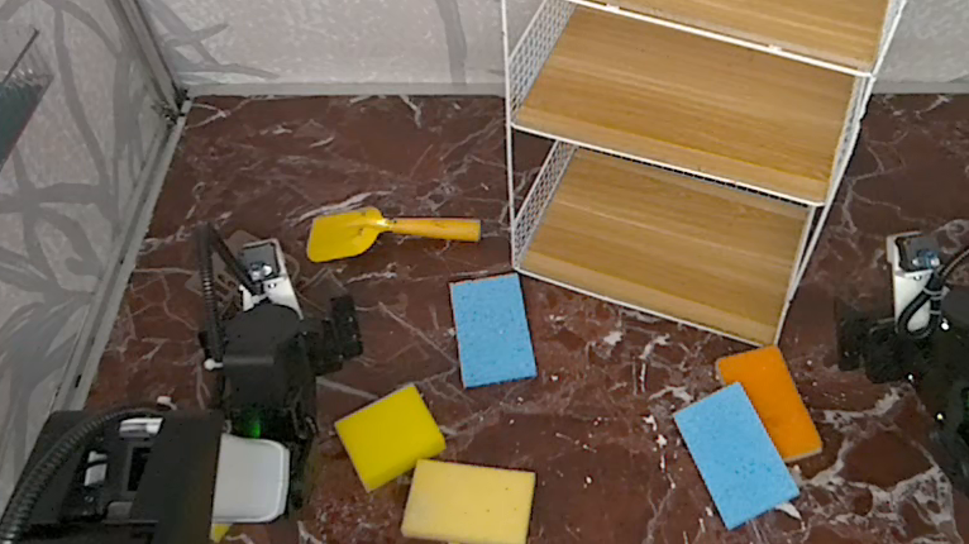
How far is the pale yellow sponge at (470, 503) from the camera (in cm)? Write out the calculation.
Edge pixels: (409, 496), (531, 510)
Actual span: about 11.8 cm
Apparent span = sqrt((531 - 409)^2 + (510 - 496)^2) = 123 px
Focal length: about 930 px
Depth = focal length * actual span / apparent span = 930 * 11.8 / 123 = 89.2 cm
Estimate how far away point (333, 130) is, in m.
1.204
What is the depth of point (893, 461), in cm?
93.7
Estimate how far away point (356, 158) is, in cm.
116.8
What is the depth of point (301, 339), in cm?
75.5
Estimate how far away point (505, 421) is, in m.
0.943
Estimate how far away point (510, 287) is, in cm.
103.3
